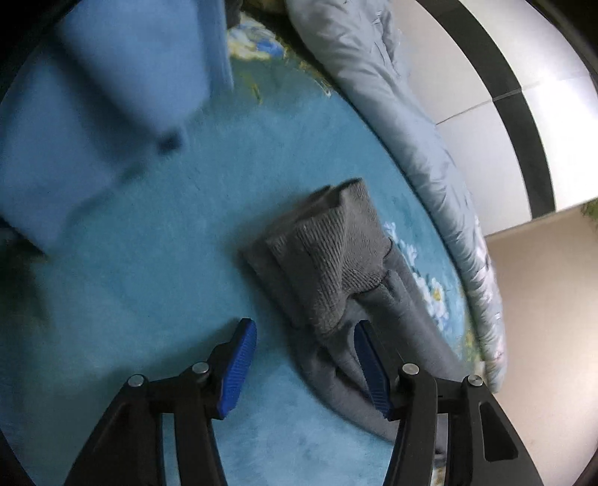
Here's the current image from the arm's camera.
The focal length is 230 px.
Question: Point (441, 197): how much farther than point (295, 408)? Tell me briefly.
Answer: Around 248 millimetres, I think.

Question: How far into the scene is point (168, 169), counting from the camera? Answer in a sentence.
Answer: That's 100 millimetres.

Question: How far from the camera would you say point (310, 353) is? Tell me briefly.
Answer: Around 123 millimetres.

Question: Say how much deeper point (411, 203) sits than point (245, 115). Tell me briefly.
Answer: Roughly 192 millimetres.

Question: what is distance of point (142, 203) to the camera
Answer in a sentence.
Answer: It's about 88 millimetres away.

